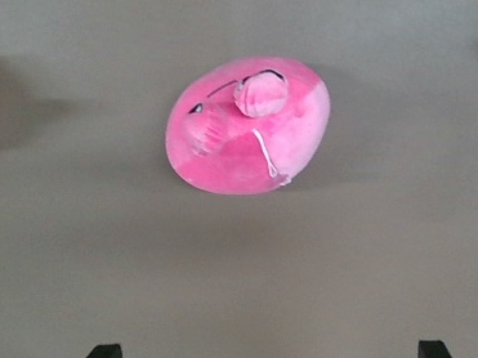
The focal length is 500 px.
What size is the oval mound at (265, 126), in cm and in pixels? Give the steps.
True size: about 17.0 cm
Opposite edges: (166, 126), (325, 126)
Apparent size = 325 - 166 = 159 px
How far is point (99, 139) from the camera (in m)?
0.644
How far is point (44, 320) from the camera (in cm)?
69.6
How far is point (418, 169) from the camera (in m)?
0.642
